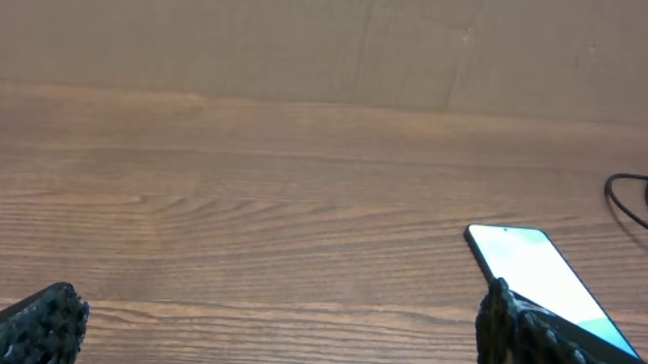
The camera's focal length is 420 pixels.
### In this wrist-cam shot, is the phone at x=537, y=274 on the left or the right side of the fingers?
Right.

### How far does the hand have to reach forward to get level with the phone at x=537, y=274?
Approximately 195 mm.

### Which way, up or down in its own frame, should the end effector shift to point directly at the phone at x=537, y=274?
Down.

